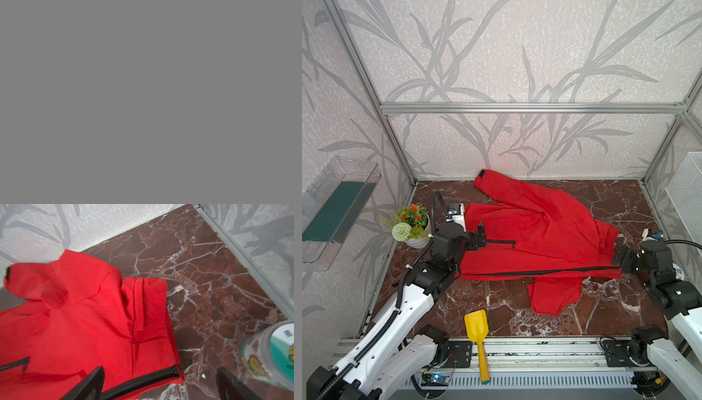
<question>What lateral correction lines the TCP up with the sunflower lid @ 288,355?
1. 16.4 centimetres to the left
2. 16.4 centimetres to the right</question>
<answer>2</answer>
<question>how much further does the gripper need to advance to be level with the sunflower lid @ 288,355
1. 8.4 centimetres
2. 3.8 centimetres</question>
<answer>2</answer>
